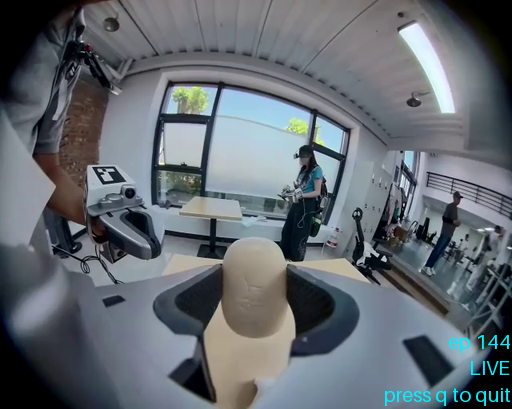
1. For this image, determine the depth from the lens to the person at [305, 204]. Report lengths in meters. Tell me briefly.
The person at [305, 204] sits 1.42 m from the camera.
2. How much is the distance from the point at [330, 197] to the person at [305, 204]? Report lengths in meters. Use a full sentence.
Going straight from the point at [330, 197] to the person at [305, 204] covers 1.36 m.
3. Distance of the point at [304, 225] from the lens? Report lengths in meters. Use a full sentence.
Along the camera's viewing axis, the point at [304, 225] is 1.46 m out.
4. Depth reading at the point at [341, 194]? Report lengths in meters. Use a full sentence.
The z-distance from the camera to the point at [341, 194] is 2.17 m.
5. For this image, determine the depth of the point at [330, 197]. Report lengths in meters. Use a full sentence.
From the viewpoint of this photo, the point at [330, 197] is 2.33 m away.
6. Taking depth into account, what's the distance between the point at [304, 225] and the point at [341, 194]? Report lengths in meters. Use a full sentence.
The segment joining the point at [304, 225] and the point at [341, 194] has a length of 1.44 m.
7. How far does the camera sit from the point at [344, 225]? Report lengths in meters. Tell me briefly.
The depth of the point at [344, 225] is 2.00 m.
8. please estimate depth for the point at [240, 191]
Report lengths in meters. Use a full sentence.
Along the camera's viewing axis, the point at [240, 191] is 2.05 m out.
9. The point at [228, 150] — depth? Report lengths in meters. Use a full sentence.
From the lens, the point at [228, 150] is about 1.82 m away.
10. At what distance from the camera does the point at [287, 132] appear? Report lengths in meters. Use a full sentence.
The distance from the camera to the point at [287, 132] is 1.86 m.
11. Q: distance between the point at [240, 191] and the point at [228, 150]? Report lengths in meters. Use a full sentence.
Between the point at [240, 191] and the point at [228, 150], the distance is 0.73 m.
